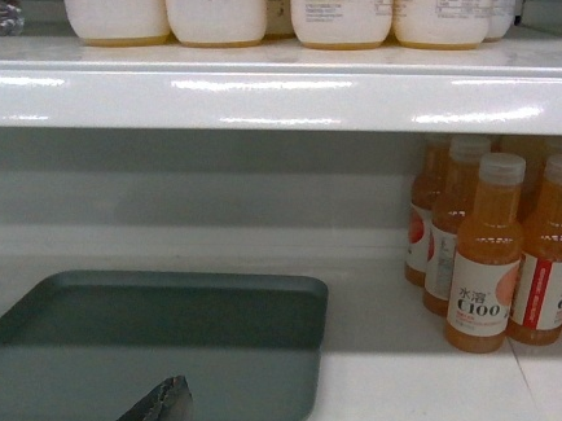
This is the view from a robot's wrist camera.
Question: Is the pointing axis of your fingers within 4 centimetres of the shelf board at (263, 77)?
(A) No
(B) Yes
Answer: (A) No

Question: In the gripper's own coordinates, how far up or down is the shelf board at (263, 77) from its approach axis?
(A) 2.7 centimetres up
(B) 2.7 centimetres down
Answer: (A) 2.7 centimetres up

